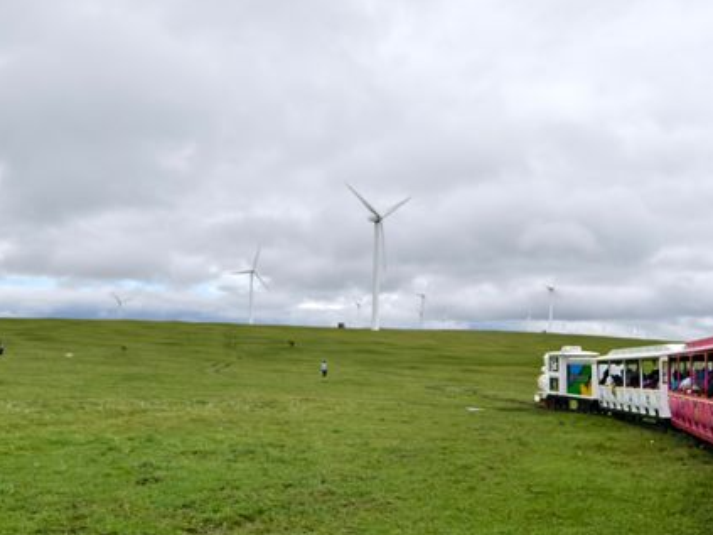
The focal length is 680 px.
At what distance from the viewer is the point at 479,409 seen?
3056 cm

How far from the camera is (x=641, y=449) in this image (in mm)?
18223

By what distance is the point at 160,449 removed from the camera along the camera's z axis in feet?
54.0

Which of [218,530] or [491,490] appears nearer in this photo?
[218,530]

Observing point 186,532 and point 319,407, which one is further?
point 319,407

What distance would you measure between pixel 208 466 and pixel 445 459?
5.56 m

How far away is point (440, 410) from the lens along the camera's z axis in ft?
94.5

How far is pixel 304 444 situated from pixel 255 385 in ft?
77.5

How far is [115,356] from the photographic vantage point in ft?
213

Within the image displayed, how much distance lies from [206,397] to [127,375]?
1489 centimetres

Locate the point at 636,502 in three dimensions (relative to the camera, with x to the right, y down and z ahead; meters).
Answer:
(4.85, 4.06, 11.38)

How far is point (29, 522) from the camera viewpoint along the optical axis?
979 centimetres

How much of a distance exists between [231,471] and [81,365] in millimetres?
42564

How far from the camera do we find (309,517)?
1034cm

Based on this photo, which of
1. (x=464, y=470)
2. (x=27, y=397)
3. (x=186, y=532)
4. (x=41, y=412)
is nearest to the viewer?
(x=186, y=532)

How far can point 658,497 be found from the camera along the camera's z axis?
11808mm

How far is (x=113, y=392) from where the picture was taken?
109 ft

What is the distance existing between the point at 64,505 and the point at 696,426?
659 inches

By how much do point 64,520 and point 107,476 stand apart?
3.31 m

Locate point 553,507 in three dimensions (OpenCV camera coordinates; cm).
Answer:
(328, 398, 1094)

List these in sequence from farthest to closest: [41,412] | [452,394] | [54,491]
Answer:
[452,394]
[41,412]
[54,491]

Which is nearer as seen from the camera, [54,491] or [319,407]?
[54,491]

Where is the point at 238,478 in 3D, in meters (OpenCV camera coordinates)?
(-2.33, 4.17, 13.18)
